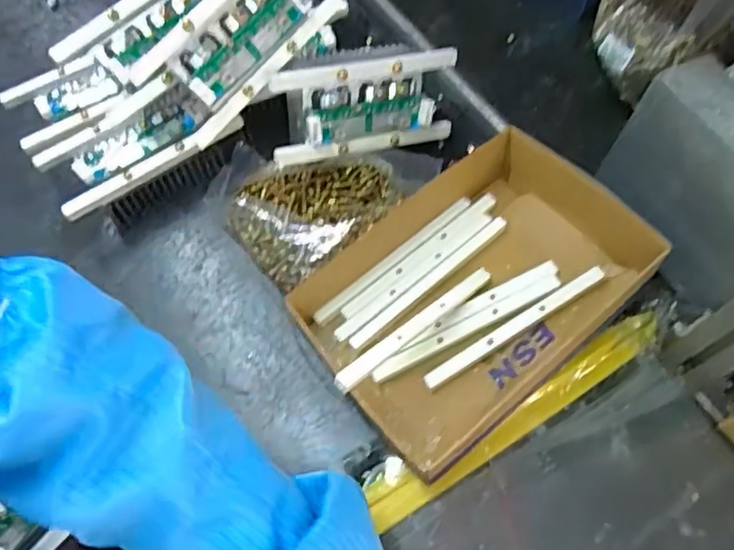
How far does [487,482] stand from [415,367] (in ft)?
0.350

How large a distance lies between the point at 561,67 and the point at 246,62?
362 mm

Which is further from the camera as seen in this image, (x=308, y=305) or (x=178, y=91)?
(x=178, y=91)

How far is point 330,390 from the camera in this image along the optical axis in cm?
50.7

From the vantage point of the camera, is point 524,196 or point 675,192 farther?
point 524,196

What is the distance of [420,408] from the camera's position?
48.3 centimetres

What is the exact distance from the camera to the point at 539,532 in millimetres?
450

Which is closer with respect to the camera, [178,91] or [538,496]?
[538,496]

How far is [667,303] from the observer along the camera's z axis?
1.702ft

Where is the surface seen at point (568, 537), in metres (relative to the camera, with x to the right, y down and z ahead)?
(0.152, 0.198, 0.447)

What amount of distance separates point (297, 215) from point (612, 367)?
309mm

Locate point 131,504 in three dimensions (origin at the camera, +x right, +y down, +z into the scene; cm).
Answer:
(-10.0, 9.7, 25.1)

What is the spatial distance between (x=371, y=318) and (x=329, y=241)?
0.272 feet

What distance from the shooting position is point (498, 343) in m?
0.498

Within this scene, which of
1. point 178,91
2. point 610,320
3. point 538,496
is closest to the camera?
point 538,496

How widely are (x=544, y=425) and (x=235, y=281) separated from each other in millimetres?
301

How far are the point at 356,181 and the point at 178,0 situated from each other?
23.4 cm

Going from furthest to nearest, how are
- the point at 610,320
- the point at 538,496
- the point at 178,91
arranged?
1. the point at 178,91
2. the point at 610,320
3. the point at 538,496

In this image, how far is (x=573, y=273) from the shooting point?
1.707 feet

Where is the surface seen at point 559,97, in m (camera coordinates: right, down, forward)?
(0.215, -0.198, 0.662)

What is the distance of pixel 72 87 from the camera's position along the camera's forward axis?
598 mm

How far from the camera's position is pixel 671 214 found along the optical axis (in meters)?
0.507

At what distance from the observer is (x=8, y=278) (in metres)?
0.243
